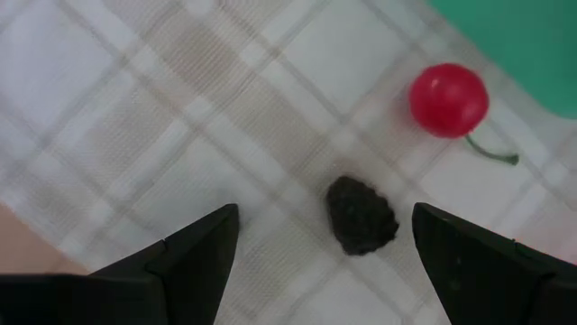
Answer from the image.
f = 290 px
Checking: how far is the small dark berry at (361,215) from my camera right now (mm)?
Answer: 96 mm from the camera.
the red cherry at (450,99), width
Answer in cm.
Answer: Close to 2.5 cm.
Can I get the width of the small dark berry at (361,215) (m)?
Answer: 0.021 m or so.
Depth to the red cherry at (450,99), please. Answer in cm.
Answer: Somewhere near 9.4 cm.
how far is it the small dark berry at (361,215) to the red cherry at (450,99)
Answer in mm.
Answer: It comes to 47 mm.
